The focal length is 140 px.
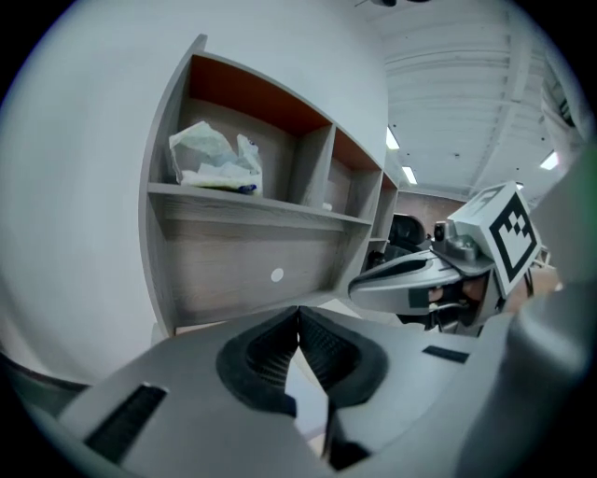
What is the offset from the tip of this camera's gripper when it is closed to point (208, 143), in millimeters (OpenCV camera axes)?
(-134, -189, 45)

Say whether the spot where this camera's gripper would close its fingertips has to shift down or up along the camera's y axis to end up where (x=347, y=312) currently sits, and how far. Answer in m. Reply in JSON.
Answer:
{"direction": "down", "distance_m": 0.217}

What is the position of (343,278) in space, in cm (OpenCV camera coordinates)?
(20.0, 17.4, 58.8)

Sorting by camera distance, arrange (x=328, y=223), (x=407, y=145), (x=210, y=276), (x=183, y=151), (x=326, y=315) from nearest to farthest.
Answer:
(x=326, y=315)
(x=183, y=151)
(x=210, y=276)
(x=328, y=223)
(x=407, y=145)

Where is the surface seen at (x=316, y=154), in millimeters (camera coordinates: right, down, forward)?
(43, -201, 300)

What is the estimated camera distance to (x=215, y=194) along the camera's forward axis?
173 millimetres

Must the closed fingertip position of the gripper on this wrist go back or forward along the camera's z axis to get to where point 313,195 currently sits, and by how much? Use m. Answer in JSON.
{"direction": "forward", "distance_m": 0.201}

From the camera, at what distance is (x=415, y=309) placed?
0.289ft

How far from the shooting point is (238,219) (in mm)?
315

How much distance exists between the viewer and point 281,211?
1.221 ft

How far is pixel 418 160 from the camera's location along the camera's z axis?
2.348 meters

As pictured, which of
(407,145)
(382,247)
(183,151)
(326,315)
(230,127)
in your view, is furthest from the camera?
(407,145)

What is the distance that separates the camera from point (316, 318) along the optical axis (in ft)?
0.273

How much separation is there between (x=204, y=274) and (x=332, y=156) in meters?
0.535

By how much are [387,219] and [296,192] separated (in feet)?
1.797

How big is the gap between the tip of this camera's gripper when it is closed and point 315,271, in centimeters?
46.8

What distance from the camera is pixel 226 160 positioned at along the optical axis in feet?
0.596

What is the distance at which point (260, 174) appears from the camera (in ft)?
0.684

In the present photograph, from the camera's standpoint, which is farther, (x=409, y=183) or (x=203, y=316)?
(x=409, y=183)

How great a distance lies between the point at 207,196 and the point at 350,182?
546 mm

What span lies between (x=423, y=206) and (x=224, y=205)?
5403 mm

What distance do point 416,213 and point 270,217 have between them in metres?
5.214

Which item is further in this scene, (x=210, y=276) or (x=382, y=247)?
(x=382, y=247)

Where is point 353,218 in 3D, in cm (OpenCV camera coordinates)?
(16.2, -6.0, 39.6)

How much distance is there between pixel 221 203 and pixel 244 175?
12.0 cm

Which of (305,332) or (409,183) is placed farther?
(409,183)

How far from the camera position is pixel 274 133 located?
311 mm
